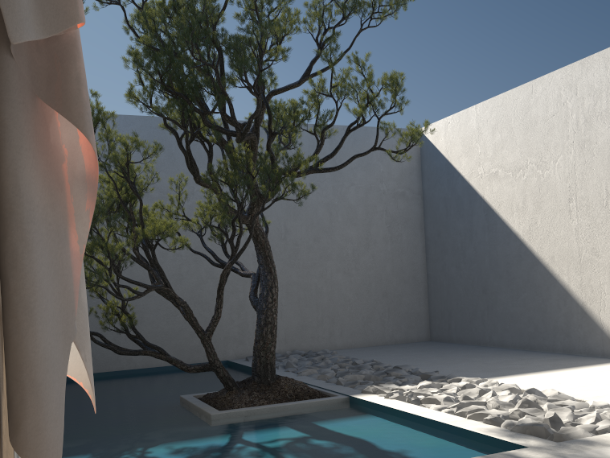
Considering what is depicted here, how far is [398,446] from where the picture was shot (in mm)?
3570

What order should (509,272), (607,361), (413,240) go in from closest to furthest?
(607,361) < (509,272) < (413,240)

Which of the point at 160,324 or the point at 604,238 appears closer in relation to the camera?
the point at 604,238

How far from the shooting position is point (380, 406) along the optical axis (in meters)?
4.57

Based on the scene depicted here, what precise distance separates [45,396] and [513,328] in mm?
6960

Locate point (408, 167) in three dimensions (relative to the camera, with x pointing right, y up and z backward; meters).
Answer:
(1.34, 0.78, -9.19)

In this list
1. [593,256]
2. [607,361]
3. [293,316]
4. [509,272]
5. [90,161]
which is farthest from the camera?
[293,316]

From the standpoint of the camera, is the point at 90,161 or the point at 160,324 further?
the point at 160,324

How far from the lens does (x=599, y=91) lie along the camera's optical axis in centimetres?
637

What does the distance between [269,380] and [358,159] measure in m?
4.36

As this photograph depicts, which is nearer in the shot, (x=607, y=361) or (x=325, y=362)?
(x=607, y=361)

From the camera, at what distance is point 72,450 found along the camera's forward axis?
399 centimetres

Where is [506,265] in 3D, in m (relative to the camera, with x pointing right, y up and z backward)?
(2.19, -0.39, -7.61)

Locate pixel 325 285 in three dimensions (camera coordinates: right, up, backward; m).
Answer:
(0.26, -0.69, -8.63)

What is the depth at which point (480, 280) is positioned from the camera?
8.06m

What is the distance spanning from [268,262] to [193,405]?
1.18 meters

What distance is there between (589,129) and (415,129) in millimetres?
2614

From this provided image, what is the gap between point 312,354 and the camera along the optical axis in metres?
7.86

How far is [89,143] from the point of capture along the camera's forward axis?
1.29 metres

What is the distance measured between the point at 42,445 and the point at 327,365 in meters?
5.83

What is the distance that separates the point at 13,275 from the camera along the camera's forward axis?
1101 millimetres

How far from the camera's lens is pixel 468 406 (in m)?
4.11

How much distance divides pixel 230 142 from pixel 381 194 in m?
4.38
